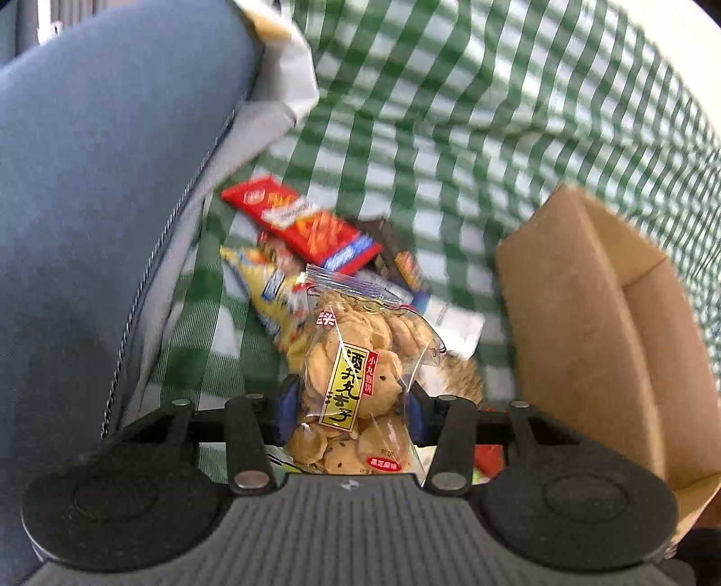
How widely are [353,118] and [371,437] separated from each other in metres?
0.416

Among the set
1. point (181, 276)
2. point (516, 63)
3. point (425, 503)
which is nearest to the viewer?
point (425, 503)

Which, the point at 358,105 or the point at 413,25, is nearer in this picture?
the point at 413,25

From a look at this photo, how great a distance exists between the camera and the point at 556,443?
0.068m

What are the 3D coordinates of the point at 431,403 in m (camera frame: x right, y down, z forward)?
(0.026, 0.034, 0.107)

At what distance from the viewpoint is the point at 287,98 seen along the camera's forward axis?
1.031 feet

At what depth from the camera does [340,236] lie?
0.280 metres

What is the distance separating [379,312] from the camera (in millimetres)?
157

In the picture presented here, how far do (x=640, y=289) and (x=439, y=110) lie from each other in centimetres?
42.5

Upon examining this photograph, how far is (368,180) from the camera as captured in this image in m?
0.356

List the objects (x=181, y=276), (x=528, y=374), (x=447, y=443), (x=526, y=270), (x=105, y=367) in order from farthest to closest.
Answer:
(x=526, y=270) > (x=528, y=374) > (x=181, y=276) > (x=105, y=367) > (x=447, y=443)

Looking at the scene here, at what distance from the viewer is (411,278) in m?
0.290

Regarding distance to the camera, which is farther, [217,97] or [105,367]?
[217,97]

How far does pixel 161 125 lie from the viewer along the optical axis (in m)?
0.163

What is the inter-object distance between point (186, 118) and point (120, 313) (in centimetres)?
14.2

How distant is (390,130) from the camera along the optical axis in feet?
1.393

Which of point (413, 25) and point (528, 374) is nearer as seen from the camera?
point (528, 374)

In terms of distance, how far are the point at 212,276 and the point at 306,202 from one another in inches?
4.86

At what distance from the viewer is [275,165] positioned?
0.323 meters

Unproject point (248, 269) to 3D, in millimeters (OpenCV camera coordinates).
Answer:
(-77, -24, 239)

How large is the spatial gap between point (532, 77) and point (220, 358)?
0.571 meters

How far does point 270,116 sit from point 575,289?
1.105 ft

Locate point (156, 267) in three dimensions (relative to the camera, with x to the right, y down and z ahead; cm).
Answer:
(-14.1, -2.5, 21.2)
